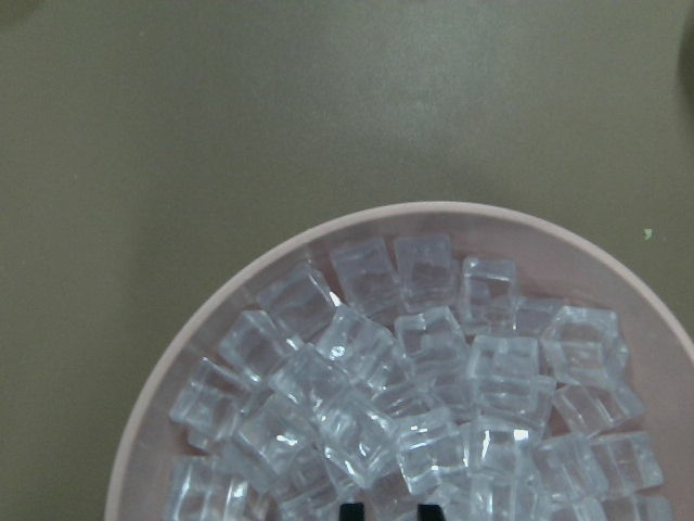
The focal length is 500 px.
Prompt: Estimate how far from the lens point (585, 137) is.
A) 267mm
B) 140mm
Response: A

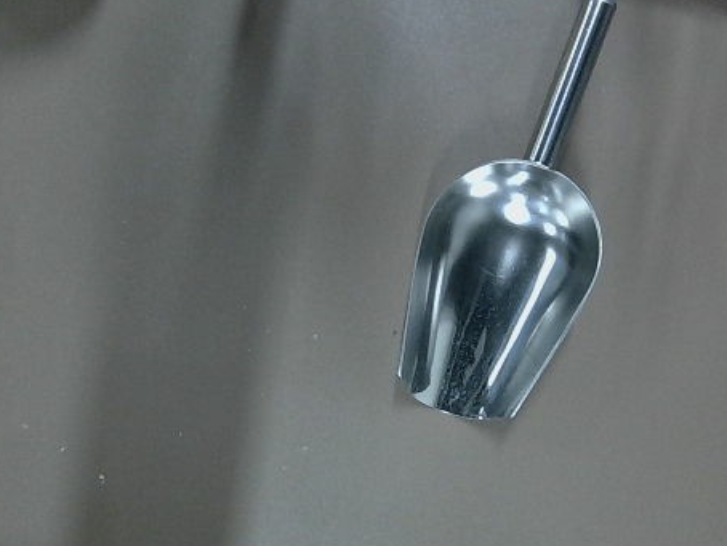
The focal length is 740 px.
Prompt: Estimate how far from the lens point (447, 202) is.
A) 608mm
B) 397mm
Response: B

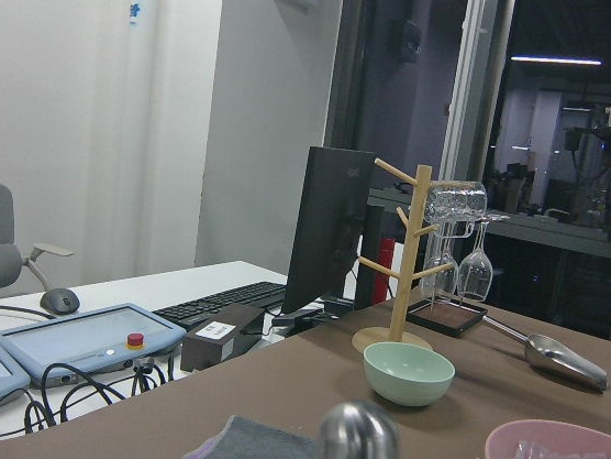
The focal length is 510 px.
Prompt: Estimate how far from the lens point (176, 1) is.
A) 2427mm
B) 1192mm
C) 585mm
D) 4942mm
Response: A

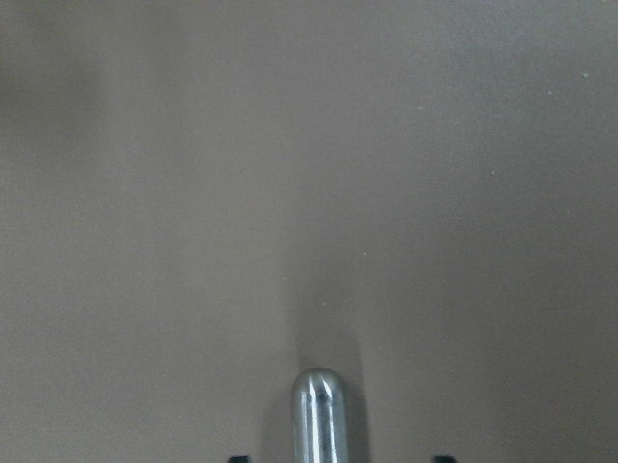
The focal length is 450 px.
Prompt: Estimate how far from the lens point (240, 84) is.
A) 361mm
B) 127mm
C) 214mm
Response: C

